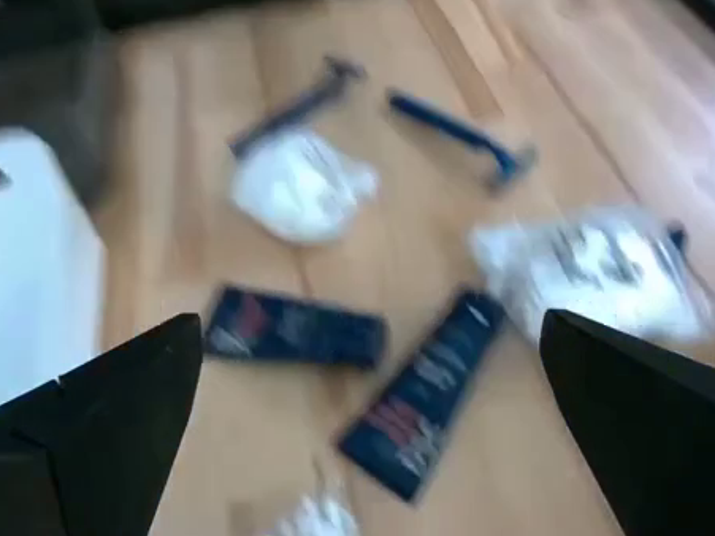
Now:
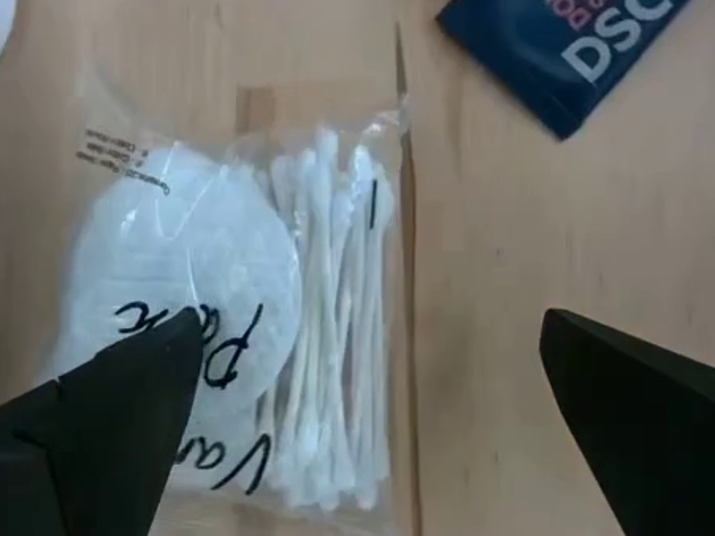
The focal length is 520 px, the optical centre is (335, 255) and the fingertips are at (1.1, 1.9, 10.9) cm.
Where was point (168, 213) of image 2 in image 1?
out of view
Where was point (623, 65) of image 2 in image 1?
[431, 461]
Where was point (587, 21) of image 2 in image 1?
[405, 438]
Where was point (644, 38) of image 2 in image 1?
[434, 446]
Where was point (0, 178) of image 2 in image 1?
out of view
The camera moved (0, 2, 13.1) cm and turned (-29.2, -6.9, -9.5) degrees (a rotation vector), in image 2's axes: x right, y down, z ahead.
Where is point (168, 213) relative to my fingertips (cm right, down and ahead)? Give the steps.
Match in image 1: out of view, so can't triangulate
Depth by eye ≈ 13.7 cm
Right of the camera = (x - centre x) * depth / focal length = (168 - 335) * 13.7 / 520 = -4.4 cm
Down from the camera = (y - centre y) * depth / focal length = (213 - 255) * 13.7 / 520 = -1.1 cm
From the fingertips = (right, down, depth) - fingertips = (-4.4, -1.1, 13.7) - (1.1, 1.9, 10.9) = (-5.5, -3.0, 2.8) cm
Between the fingers? no
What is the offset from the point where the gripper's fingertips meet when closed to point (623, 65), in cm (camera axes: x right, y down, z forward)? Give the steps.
Match in image 1: (431, 461)
Lens distortion: small
With the camera's turn undone = (431, 461) rotated by (29.2, 6.9, 9.5) degrees = (477, 206)
Disparity in x = 477 - 623 = -146 px
Pixels from centre = 477 - 335 = 142 px
Depth = (focal length * move right - pixels from centre * move ahead) / disparity = (520 * 0 - 142 * 13.1) / (-146) = (0 - 1860.2) / (-146) = -1860.2 / (-146) = 12.7 cm
Right of the camera = (x - centre x) * depth / focal length = (623 - 335) * 12.7 / 520 = 7.0 cm
Down from the camera = (y - centre y) * depth / focal length = (65 - 255) * 12.7 / 520 = -4.6 cm
From the fingertips = (right, down, depth) - fingertips = (7.0, -4.6, 12.7) - (1.1, 1.9, 10.9) = (5.9, -6.5, 1.8) cm
Between the fingers? no
